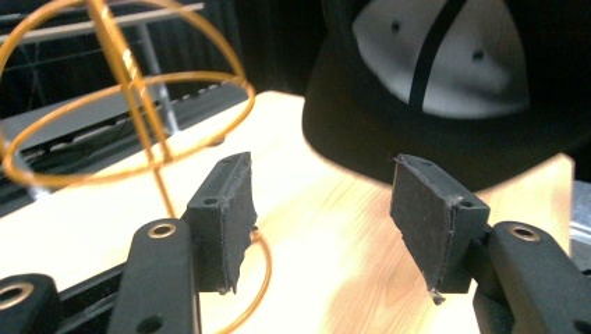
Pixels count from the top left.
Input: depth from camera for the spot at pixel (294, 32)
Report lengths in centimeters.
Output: The camera is 131.7 cm from the spot at pixel (294, 32).
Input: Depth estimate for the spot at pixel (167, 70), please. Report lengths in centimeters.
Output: The depth is 224.0 cm.
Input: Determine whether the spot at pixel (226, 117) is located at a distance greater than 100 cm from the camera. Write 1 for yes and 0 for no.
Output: 0
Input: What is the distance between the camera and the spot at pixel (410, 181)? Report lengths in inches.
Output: Looks like 3.7 in.
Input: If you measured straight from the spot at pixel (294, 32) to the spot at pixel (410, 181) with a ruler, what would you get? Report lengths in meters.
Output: Around 1.361 m.
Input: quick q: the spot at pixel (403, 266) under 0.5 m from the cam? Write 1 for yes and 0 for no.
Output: 1
